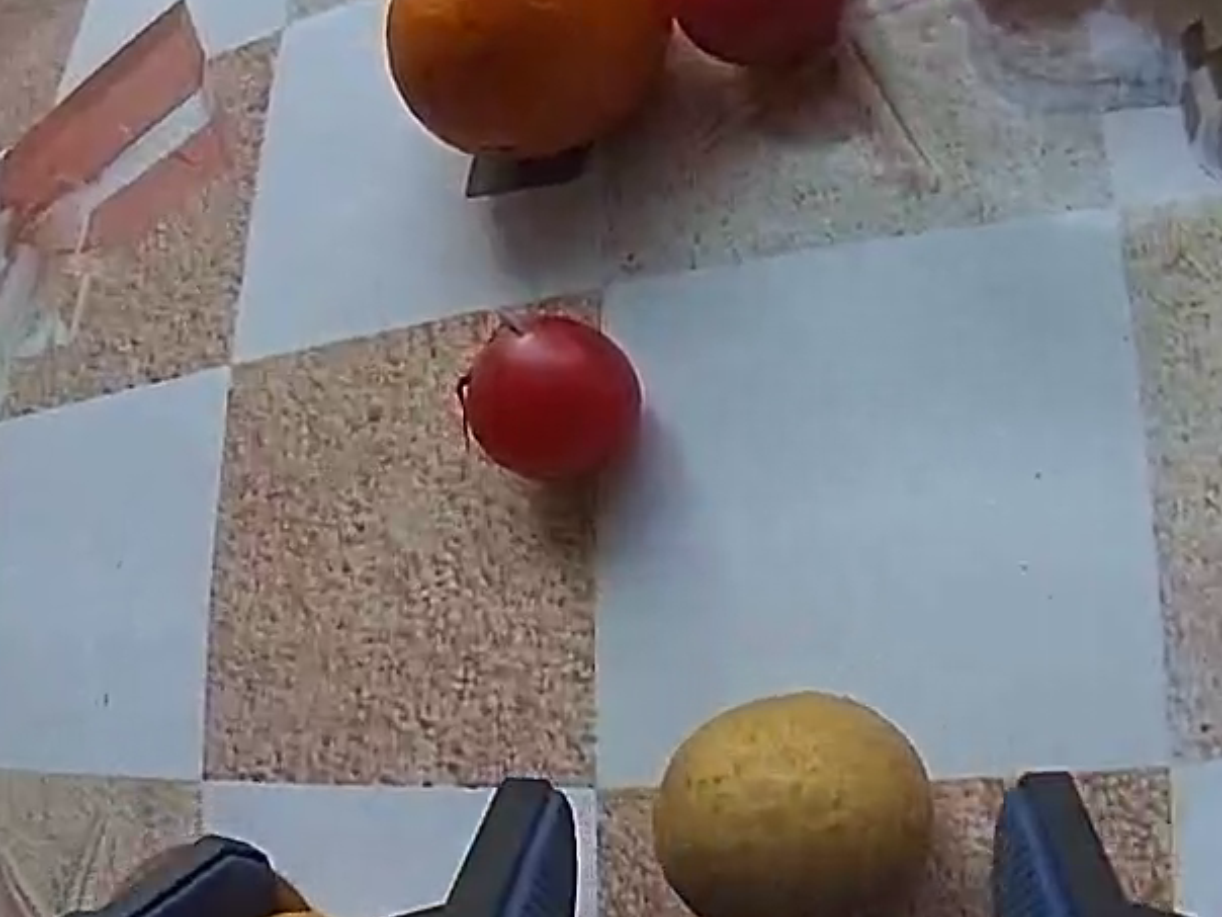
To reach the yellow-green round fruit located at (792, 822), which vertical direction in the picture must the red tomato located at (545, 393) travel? down
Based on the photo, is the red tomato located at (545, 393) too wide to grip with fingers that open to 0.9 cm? Yes.
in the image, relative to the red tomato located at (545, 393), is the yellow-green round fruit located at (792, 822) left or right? right
